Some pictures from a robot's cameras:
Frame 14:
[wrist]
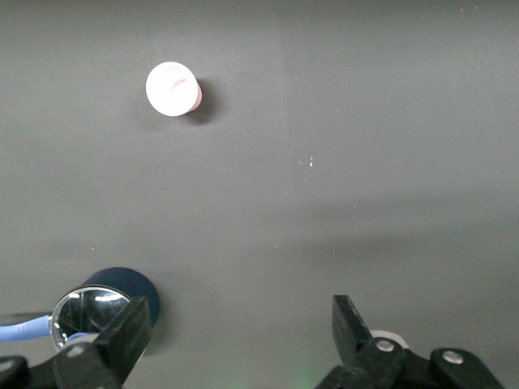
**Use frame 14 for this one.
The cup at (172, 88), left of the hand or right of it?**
left

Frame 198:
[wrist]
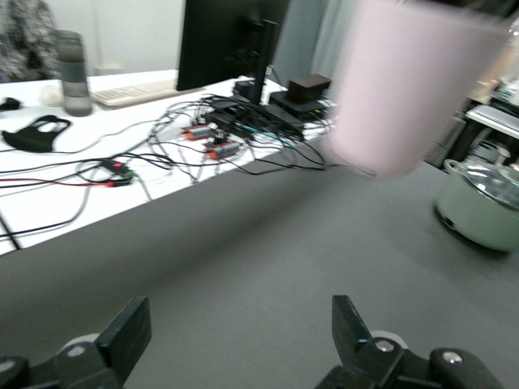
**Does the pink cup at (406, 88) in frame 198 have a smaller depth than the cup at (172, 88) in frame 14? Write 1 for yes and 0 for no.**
1

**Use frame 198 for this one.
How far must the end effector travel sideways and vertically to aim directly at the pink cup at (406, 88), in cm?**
right: 8.1 centimeters, up: 11.6 centimeters

